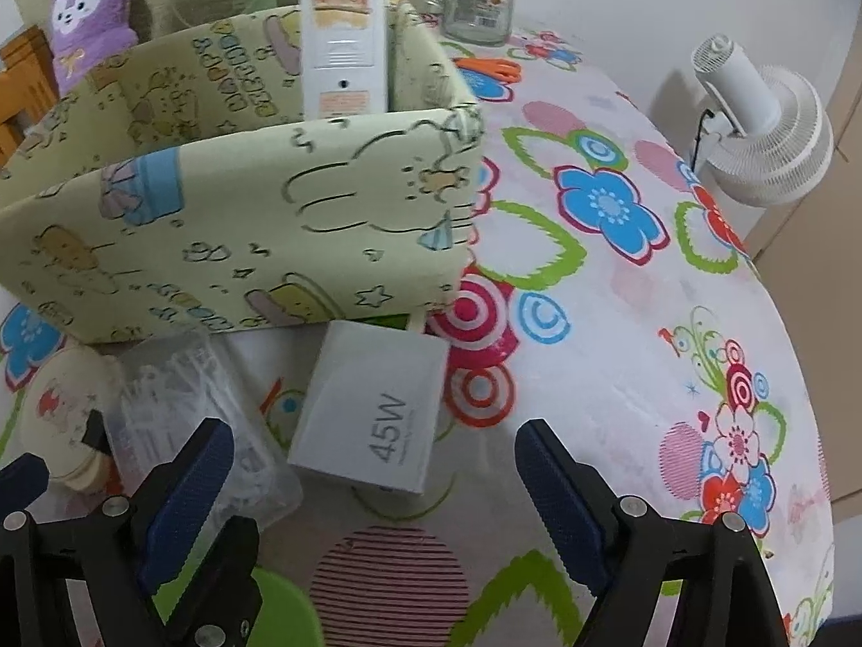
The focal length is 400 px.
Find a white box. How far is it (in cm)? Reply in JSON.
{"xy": [368, 423], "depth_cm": 12.5}
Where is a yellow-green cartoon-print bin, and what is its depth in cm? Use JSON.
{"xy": [175, 196], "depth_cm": 9.5}
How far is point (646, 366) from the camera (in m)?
0.154
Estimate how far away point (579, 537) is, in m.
0.067
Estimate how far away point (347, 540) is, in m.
0.128
